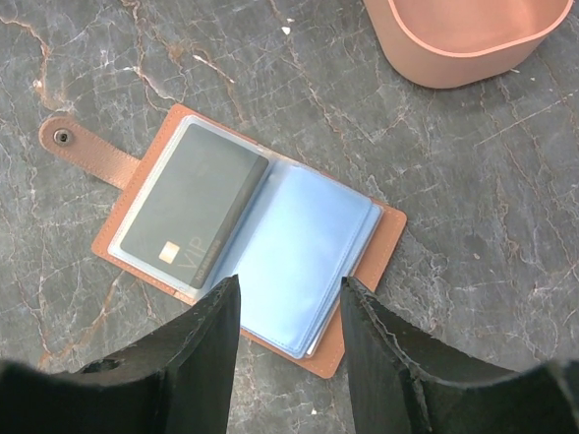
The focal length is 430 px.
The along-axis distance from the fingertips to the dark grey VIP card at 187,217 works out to 0.082 m.
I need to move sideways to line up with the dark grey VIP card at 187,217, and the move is 0.060 m to the left.
